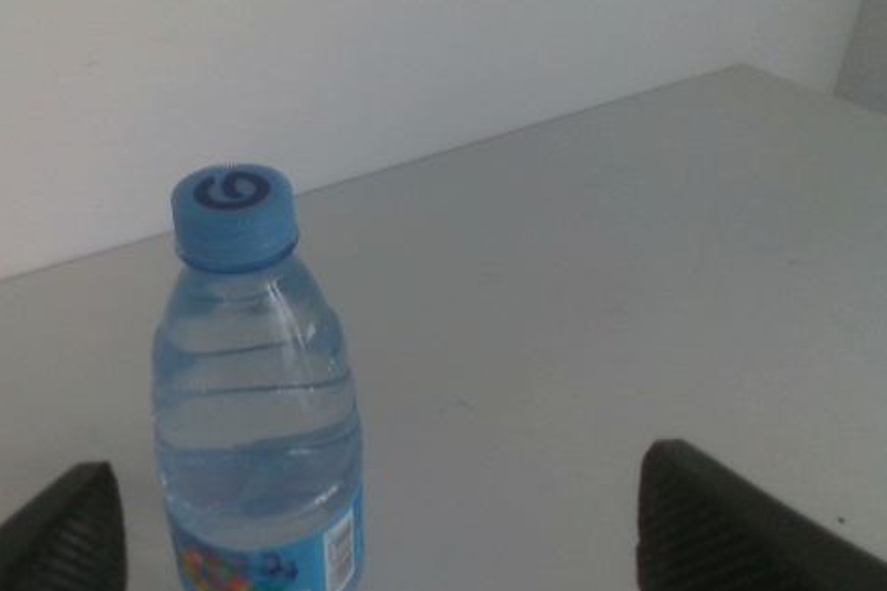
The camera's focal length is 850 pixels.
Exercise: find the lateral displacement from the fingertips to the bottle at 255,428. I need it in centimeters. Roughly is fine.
left 3
